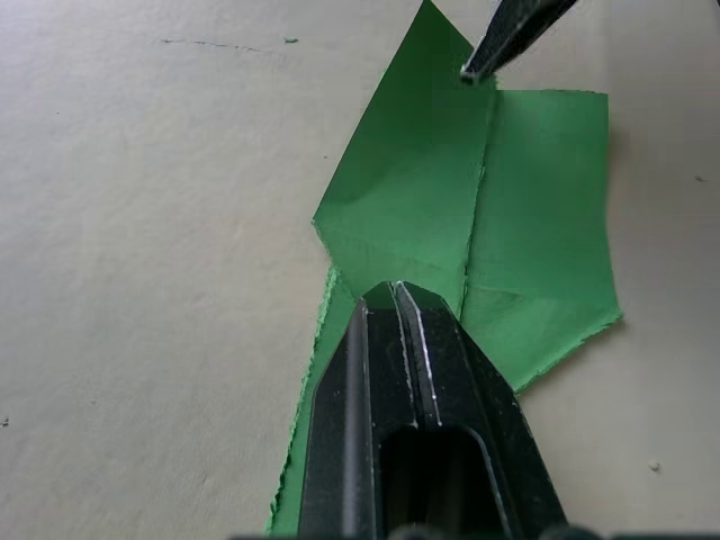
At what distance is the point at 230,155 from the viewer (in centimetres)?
12.7

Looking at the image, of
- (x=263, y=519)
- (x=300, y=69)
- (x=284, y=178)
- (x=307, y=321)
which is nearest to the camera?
(x=263, y=519)

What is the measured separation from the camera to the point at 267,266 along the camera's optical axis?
110mm

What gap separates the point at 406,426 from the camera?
0.191 feet

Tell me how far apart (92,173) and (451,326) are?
10.5cm

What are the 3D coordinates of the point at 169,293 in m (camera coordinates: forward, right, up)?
(0.105, -0.045, -0.006)

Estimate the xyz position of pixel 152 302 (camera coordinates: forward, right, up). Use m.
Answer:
(0.104, -0.049, -0.008)

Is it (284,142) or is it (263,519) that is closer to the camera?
(263,519)

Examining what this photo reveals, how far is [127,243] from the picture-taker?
0.364 feet

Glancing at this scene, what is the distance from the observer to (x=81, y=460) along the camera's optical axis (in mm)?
86

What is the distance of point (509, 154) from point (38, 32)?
15.7 centimetres

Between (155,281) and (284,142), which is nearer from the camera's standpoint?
(155,281)

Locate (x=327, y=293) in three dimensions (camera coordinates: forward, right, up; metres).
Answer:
(0.108, -0.008, -0.006)

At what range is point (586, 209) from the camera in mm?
123

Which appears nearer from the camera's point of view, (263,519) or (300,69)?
(263,519)

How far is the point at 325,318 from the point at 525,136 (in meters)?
0.083

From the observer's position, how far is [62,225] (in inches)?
4.39

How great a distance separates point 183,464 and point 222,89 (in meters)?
0.109

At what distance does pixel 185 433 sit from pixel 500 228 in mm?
89

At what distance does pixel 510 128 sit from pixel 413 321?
0.085 meters

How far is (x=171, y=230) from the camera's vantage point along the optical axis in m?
0.114

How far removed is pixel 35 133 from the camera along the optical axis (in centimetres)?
12.5

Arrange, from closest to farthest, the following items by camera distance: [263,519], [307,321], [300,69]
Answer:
[263,519] → [307,321] → [300,69]
